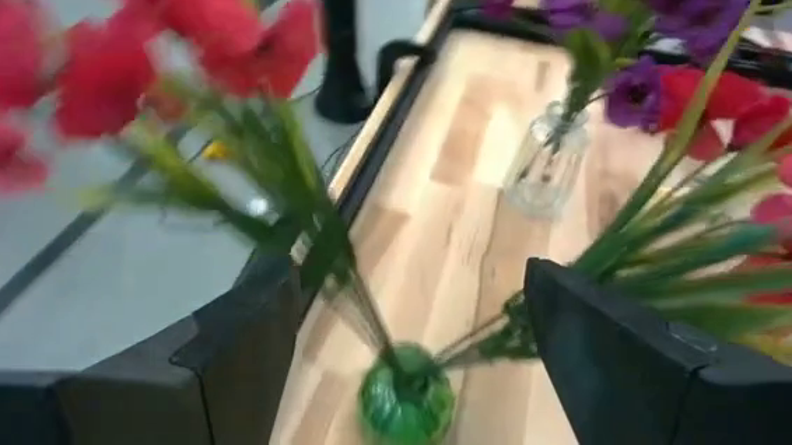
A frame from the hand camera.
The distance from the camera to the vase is 28 cm.
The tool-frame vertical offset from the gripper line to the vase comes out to 16 cm down.
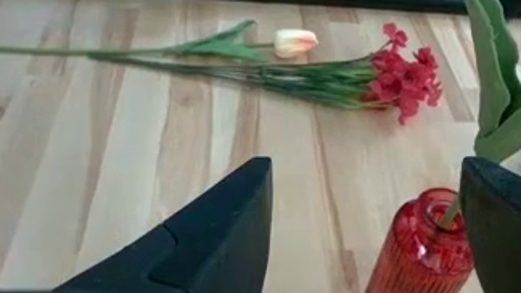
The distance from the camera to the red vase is 28 cm.
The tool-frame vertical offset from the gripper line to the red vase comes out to 14 cm down.
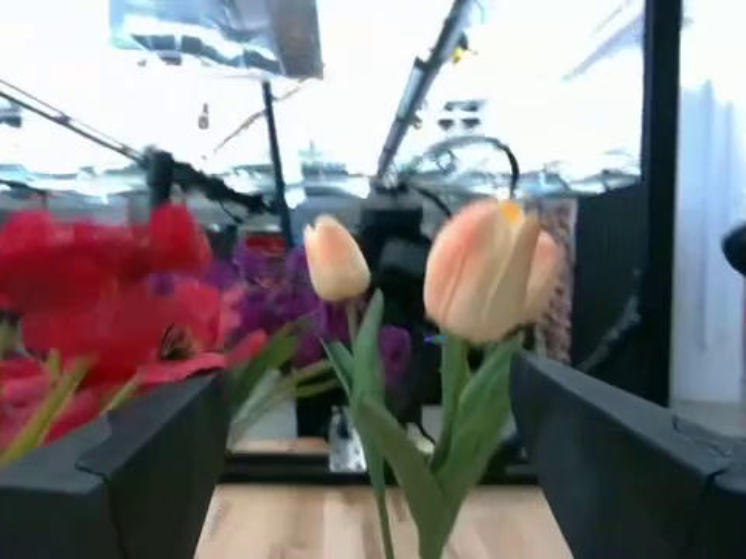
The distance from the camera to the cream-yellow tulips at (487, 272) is 16 cm.
